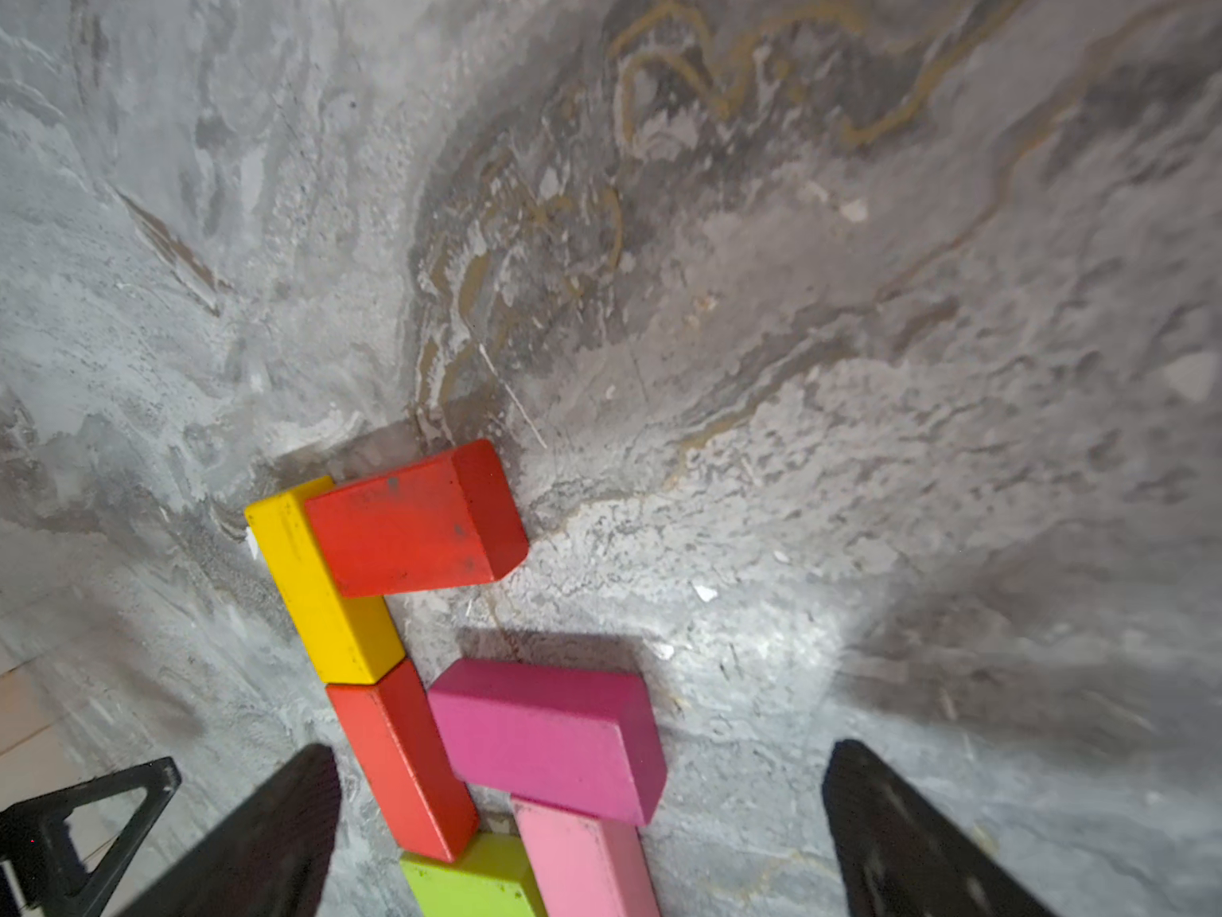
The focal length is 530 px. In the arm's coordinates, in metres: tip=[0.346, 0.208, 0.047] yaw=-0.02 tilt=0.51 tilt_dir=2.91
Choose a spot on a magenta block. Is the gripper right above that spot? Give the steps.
Magenta block: at (550, 738)
Spot straight below the gripper: (663, 654)
Gap right in the image ≈ -0.022 m
Gap up in the image ≈ -0.021 m
Image right, in the arm's axes = (cos(yaw), sin(yaw)) = (cos(-0.02), sin(-0.02)) = (1.000, -0.020)
Image up, in the arm's axes = (-sin(yaw), cos(yaw)) = (0.020, 1.000)
Move = gap right · image right + gap up · image up = -0.022 · (1.000, -0.020) + (-0.021) · (0.020, 1.000) = (-0.022, -0.021) m
New position = tip + move = (0.346, 0.208) + (-0.022, -0.021) = (0.324, 0.187) m
Length of the move = √((-0.022)² + (-0.021)²) = 0.030 m
Lined up (within 0.02 m)? 0.030 ≥ 0.02, so no
